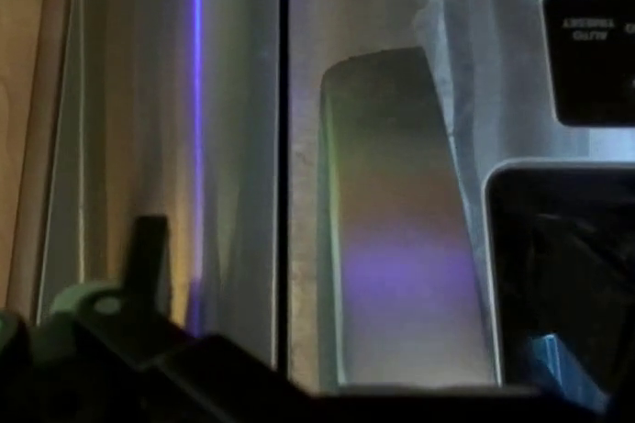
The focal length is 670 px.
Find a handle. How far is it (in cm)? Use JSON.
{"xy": [403, 220], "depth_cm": 19.8}
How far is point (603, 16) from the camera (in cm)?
22.5
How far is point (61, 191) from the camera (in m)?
0.22
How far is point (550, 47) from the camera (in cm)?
22.2
